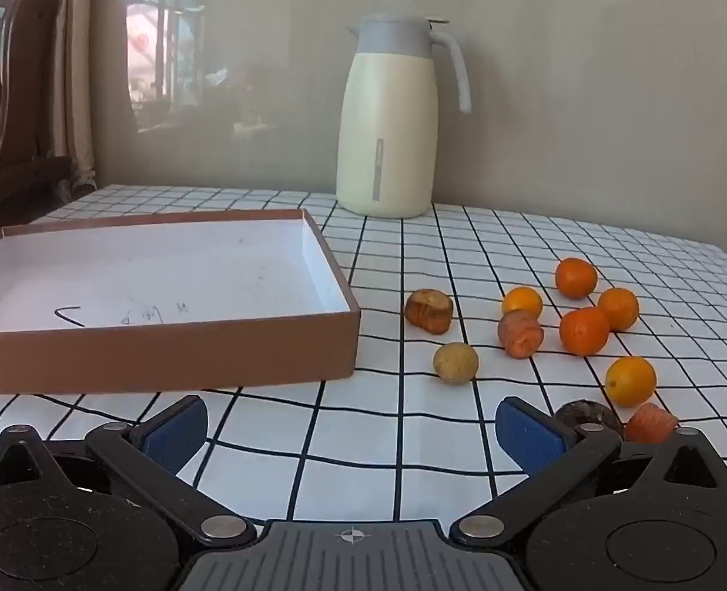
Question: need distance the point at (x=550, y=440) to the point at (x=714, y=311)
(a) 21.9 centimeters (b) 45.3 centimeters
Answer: b

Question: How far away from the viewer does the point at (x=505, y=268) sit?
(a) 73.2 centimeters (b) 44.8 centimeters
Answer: b

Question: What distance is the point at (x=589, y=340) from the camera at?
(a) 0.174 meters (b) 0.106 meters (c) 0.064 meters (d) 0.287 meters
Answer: d

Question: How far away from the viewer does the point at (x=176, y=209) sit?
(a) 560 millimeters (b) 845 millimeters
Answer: a

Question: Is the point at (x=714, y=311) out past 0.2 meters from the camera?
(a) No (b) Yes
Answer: b

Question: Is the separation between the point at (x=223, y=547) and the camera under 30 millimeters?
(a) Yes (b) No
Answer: b

